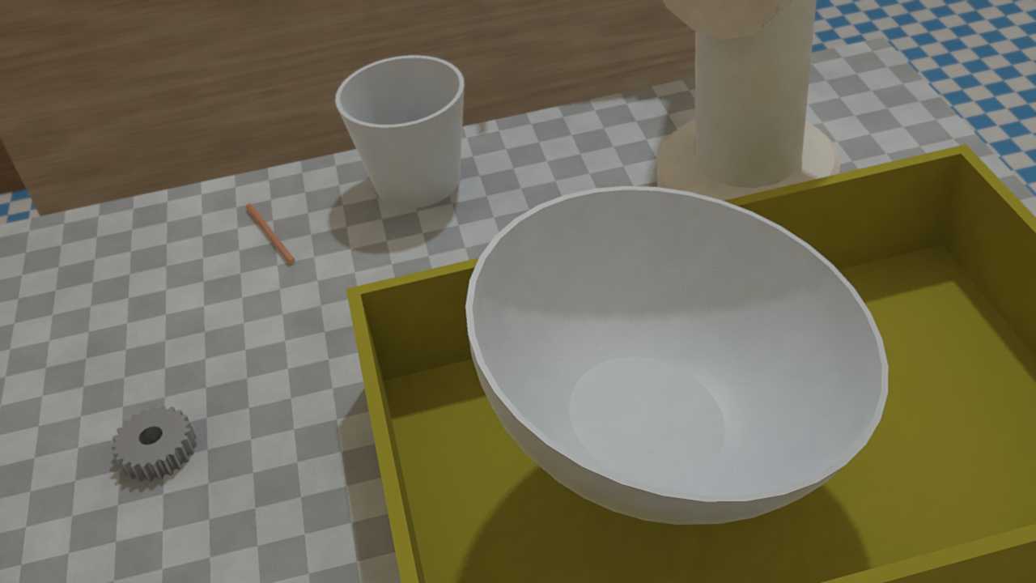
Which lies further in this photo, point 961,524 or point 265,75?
point 265,75

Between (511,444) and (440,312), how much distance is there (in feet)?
0.288

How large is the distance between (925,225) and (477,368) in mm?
352

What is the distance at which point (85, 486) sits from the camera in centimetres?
64.4

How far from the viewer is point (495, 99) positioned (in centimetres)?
114.7

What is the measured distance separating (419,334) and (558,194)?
189 mm

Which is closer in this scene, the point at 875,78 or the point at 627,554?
the point at 627,554

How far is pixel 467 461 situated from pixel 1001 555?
0.914ft

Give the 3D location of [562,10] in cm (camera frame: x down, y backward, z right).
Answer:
(-27.6, -109.7, 4.4)

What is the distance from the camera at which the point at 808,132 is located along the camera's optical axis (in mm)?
765

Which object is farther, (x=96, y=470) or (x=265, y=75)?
(x=265, y=75)

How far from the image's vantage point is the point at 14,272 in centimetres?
79.6

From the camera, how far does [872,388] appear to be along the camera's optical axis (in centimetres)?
51.6

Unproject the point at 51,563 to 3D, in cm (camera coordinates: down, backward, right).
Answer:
(14.7, -60.7, -25.3)

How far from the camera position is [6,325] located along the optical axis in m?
0.755

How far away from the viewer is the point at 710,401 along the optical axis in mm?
581

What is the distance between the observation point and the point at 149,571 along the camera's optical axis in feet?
1.958

